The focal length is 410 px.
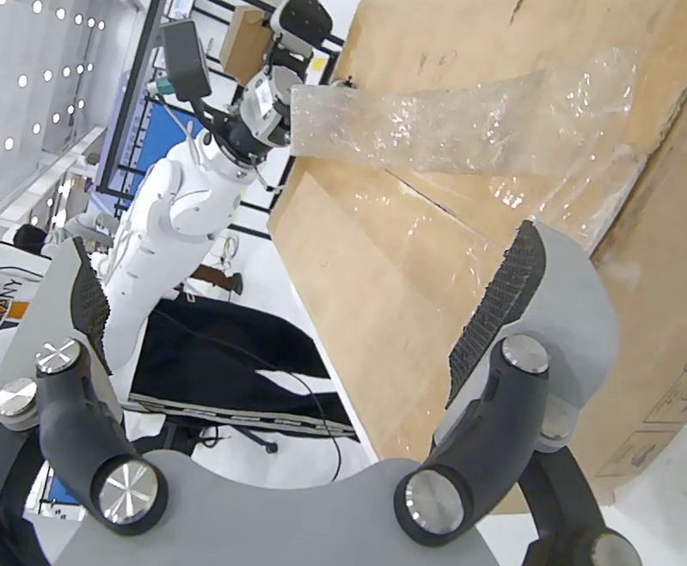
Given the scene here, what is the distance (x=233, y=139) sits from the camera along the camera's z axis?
1.366ft

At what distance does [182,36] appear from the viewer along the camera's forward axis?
1.089ft

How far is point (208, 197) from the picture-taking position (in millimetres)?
459

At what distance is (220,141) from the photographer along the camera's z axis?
42.0cm

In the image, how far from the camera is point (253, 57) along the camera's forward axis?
131.8cm
